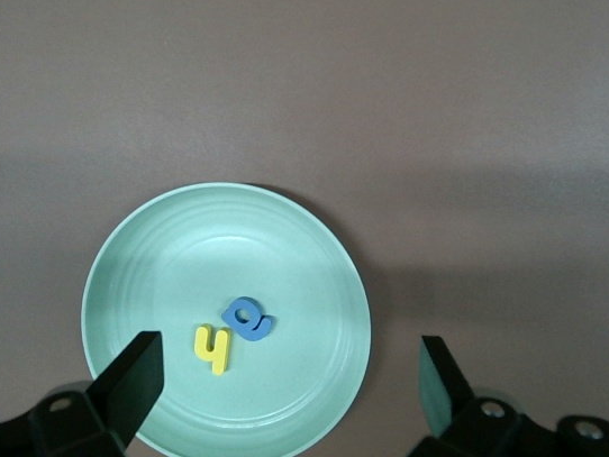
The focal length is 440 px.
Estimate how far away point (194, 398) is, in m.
0.319
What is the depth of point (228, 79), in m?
0.311
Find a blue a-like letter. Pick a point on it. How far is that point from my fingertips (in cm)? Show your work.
Where the fingertips would meet: pixel (291, 356), depth ≈ 16.4 cm
Blue a-like letter: pixel (248, 318), depth ≈ 31.5 cm
Forward = object depth − fingertip depth = 31.5 − 16.4 = 15.1 cm
Right of the fingertips ≈ -4.0 cm
Down from the fingertips ≈ 2.9 cm
Straight-line distance = √(forward² + right² + down²) = √(15.1² + (-4.0)² + 2.9²) = 15.9 cm
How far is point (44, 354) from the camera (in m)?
0.330
